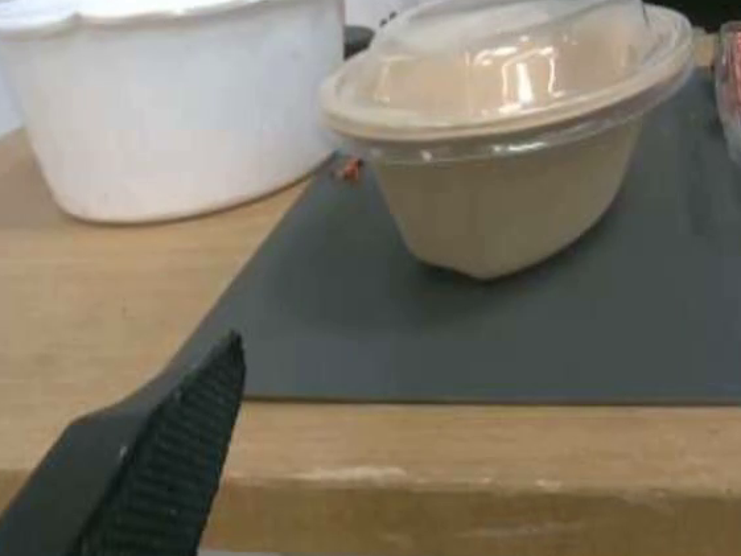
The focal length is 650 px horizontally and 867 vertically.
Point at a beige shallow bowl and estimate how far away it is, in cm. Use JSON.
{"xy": [494, 106], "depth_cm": 23.0}
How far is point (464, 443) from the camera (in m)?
0.20
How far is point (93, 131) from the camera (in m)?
0.34
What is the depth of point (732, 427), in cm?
19.0
